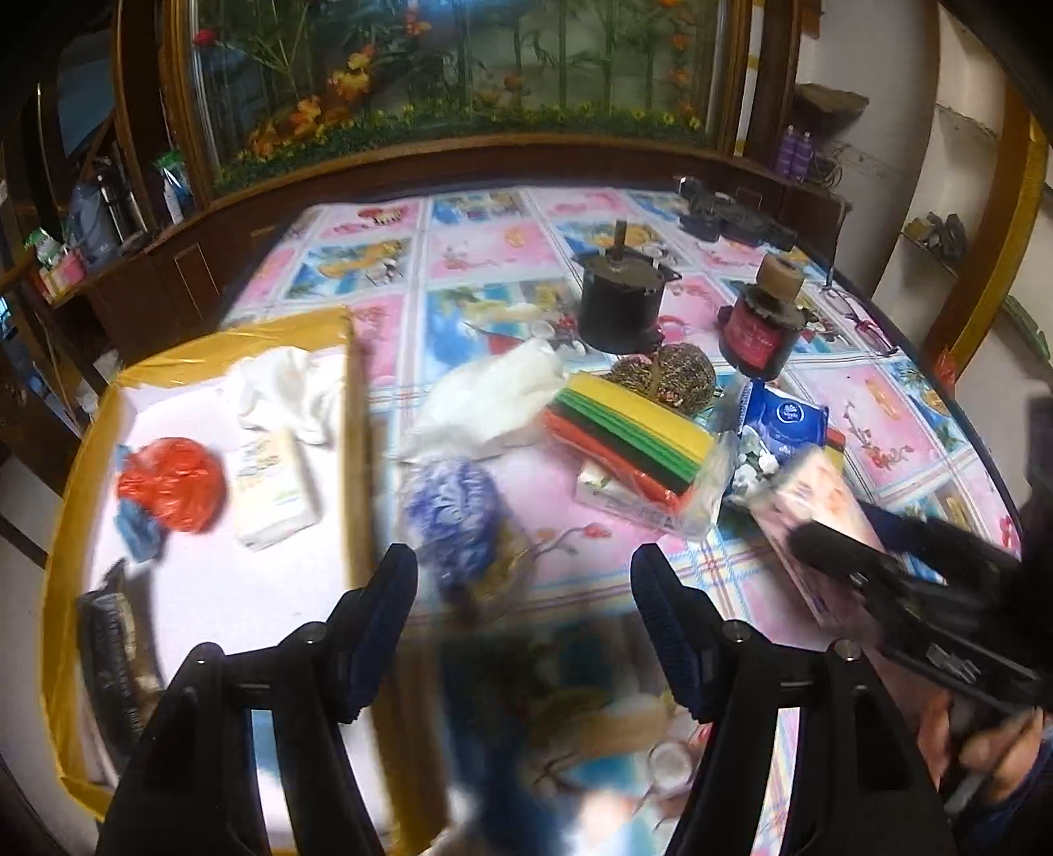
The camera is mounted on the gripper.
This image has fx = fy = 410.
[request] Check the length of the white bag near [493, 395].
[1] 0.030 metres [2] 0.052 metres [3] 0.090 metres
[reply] [3]
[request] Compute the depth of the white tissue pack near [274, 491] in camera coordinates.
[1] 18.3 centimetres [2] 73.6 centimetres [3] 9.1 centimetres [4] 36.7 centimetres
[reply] [1]
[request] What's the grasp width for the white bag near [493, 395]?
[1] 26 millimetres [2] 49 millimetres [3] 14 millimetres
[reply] [2]
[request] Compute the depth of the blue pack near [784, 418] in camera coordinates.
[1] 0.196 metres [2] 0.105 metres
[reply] [1]
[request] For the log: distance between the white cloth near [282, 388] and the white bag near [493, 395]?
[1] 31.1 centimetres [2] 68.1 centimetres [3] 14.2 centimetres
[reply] [3]
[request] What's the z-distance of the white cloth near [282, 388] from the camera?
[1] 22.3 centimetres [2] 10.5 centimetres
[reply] [1]
